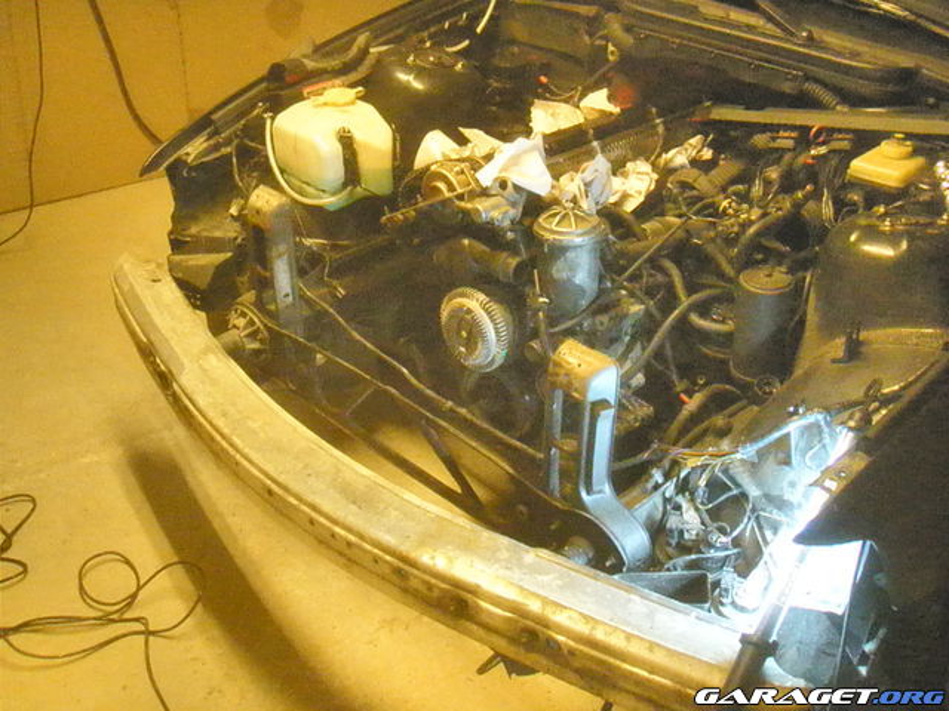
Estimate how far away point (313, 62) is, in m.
2.34
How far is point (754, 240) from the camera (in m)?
2.02
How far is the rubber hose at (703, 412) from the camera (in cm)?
190.0
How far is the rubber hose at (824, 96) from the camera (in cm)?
240.0
